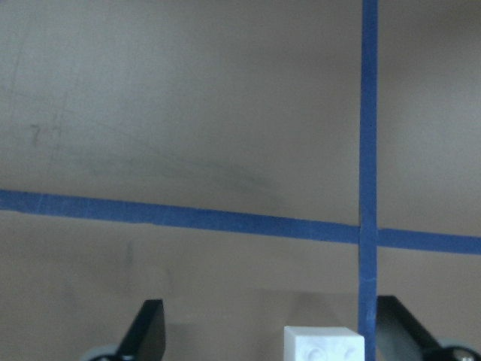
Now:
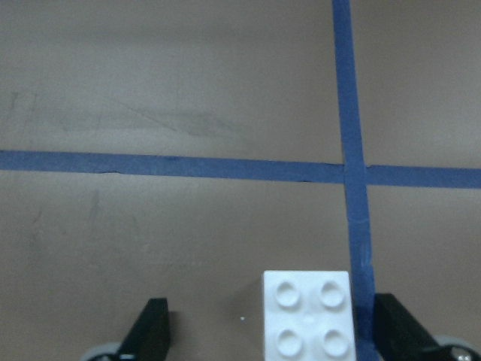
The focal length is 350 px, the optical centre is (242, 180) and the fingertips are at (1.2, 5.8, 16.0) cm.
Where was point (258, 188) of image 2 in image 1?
[282, 244]
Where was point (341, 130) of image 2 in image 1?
[360, 192]
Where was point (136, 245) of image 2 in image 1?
[170, 298]
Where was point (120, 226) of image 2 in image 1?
[155, 278]
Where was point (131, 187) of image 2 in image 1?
[164, 239]
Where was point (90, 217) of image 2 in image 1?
[125, 268]
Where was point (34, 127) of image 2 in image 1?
[61, 168]
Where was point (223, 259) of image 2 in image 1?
[248, 311]
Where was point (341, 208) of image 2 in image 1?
[354, 267]
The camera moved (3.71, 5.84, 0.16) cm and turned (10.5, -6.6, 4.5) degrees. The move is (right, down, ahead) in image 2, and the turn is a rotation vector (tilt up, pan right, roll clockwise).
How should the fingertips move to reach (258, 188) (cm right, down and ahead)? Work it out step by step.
In image 1: (282, 244)
Lens distortion: small
Corrected for the turn = (282, 244) rotated by (-10.5, 6.6, -4.5) degrees = (335, 310)
Shift in y = 310 - 188 = 122 px
Pixels from centre = 310 - 180 = 130 px
Depth = (focal length * move down - pixels from centre * move ahead) / shift = (350 * 5.84 - 130 * 0.16) / 122 = (2044 - 20.8) / 122 = 2023.2 / 122 = 16.6 cm
Right of the camera = (x - centre x) * depth / focal length = (258 - 242) * 16.6 / 350 = 0.8 cm
Down from the camera = (y - centre y) * depth / focal length = (188 - 180) * 16.6 / 350 = 0.4 cm
Offset = (right, down, depth) - fingertips = (0.8, 0.4, 16.6) - (1.2, 5.8, 16.0) = (-0.4, -5.4, 0.6) cm
Would the fingertips close on that exact spot? no
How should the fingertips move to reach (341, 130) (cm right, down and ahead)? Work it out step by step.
In image 1: (360, 192)
Lens distortion: small
Corrected for the turn = (360, 192) rotated by (-10.5, 6.6, -4.5) degrees = (413, 248)
Shift in y = 248 - 130 = 118 px
Pixels from centre = 248 - 180 = 68 px
Depth = (focal length * move down - pixels from centre * move ahead) / shift = (350 * 5.84 - 68 * 0.16) / 118 = (2044 - 10.88) / 118 = 2033.12 / 118 = 17.2 cm
Right of the camera = (x - centre x) * depth / focal length = (341 - 242) * 17.2 / 350 = 4.9 cm
Down from the camera = (y - centre y) * depth / focal length = (130 - 180) * 17.2 / 350 = -2.5 cm
Offset = (right, down, depth) - fingertips = (4.9, -2.5, 17.2) - (1.2, 5.8, 16.0) = (3.7, -8.3, 1.2) cm
Would the fingertips close on that exact spot? no
